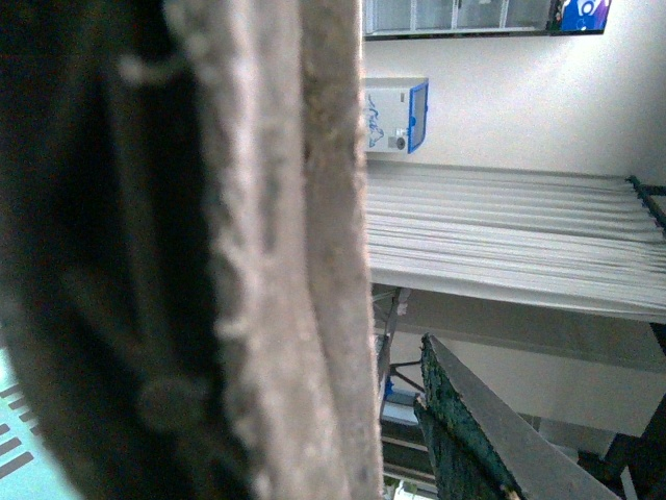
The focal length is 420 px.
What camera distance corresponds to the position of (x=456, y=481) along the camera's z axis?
0.08m

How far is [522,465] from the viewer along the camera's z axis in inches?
2.44

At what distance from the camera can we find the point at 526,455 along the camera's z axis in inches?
2.50

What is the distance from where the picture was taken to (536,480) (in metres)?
0.06

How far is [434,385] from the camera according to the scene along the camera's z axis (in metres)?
0.09

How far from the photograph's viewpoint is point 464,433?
7.6cm

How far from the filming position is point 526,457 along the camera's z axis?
63mm
